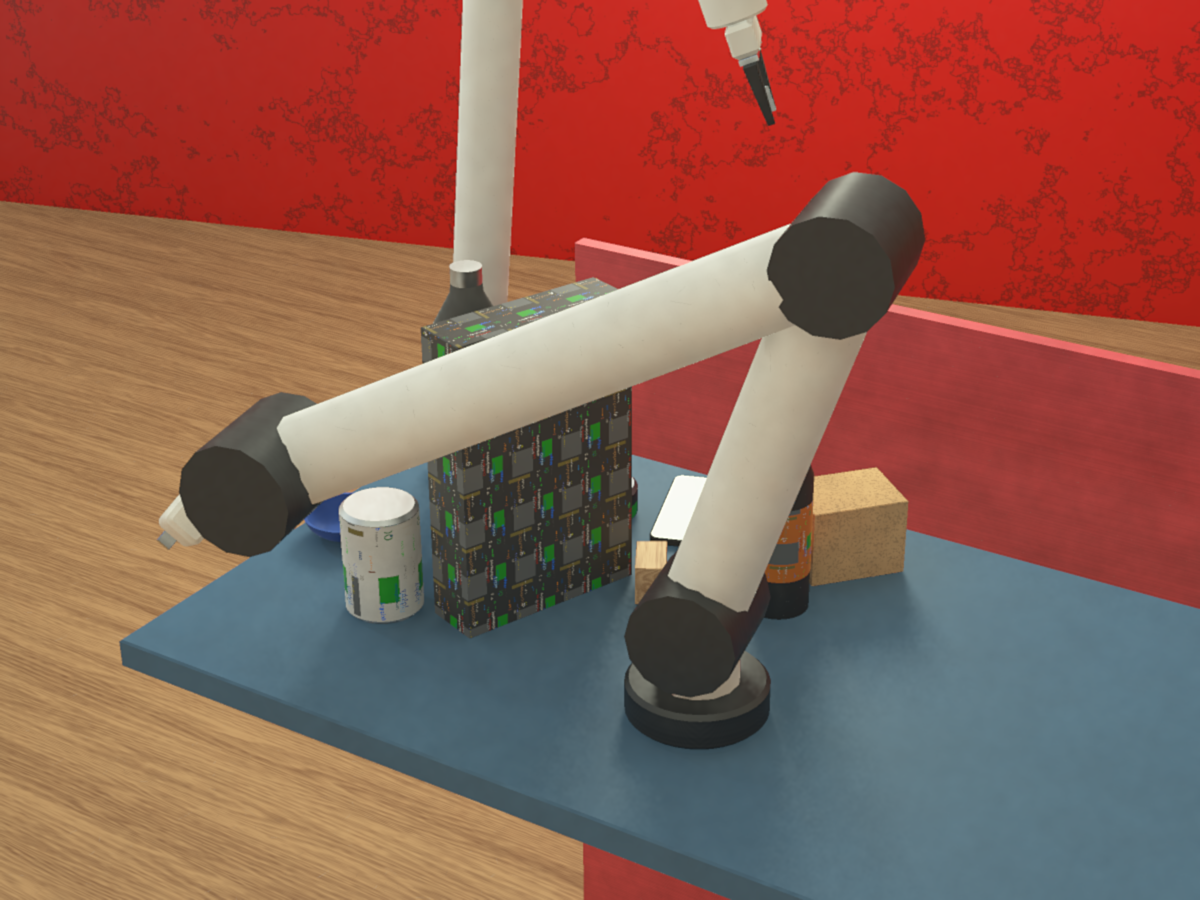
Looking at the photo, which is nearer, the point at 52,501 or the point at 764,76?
the point at 764,76

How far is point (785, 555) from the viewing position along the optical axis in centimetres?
185.6

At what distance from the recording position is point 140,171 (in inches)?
216.66

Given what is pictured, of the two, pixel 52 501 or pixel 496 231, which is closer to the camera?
pixel 496 231

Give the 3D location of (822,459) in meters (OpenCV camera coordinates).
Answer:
(0.259, 0.011, 2.345)

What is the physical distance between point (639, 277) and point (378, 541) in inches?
26.16

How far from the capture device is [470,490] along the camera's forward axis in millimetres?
1795

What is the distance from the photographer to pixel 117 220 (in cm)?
553.3

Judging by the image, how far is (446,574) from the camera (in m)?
1.860

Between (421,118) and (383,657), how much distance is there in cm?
351.9

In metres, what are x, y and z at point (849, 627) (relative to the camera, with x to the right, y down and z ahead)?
(0.232, 0.165, 1.874)

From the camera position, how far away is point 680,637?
1.662 m

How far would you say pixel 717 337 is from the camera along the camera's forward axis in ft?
4.974

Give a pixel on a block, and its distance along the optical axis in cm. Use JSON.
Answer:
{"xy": [648, 565], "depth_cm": 190.0}

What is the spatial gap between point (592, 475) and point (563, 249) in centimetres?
338.9

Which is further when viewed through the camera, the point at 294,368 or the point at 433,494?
the point at 294,368

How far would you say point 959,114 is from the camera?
476.3cm

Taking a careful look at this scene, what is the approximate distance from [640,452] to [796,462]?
908 mm

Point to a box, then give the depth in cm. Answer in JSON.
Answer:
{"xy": [529, 491], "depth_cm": 184.0}
